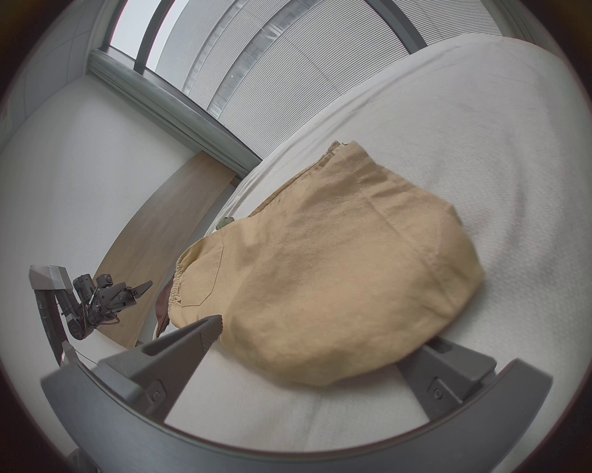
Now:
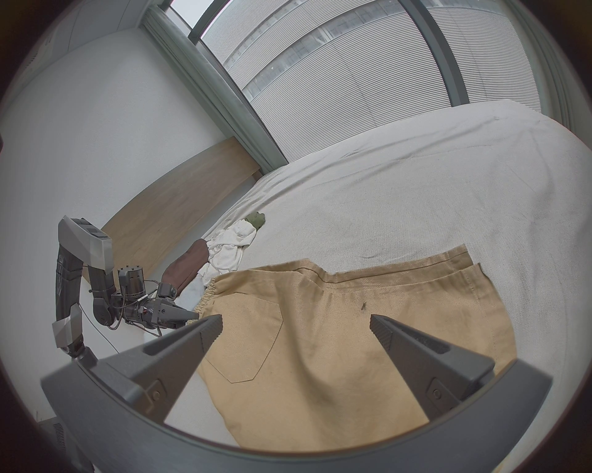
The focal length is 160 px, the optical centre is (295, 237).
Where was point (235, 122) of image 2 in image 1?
[199, 136]
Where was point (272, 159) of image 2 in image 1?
[246, 162]
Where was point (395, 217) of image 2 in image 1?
hidden
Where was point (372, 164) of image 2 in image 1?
[330, 126]
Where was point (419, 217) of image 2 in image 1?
[387, 152]
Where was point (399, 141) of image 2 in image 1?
[357, 96]
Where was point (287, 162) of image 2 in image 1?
[260, 160]
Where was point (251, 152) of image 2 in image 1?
[223, 161]
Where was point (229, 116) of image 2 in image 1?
[192, 132]
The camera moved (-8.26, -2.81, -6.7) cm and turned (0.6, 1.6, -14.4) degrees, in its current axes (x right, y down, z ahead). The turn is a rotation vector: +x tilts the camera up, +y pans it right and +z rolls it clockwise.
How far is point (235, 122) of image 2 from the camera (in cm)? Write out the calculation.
In image 1: (199, 136)
Lens distortion: too large to triangulate
Depth ≈ 108.1 cm
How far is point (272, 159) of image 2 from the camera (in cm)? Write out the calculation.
In image 1: (246, 162)
Lens distortion: too large to triangulate
Depth ≈ 128.5 cm
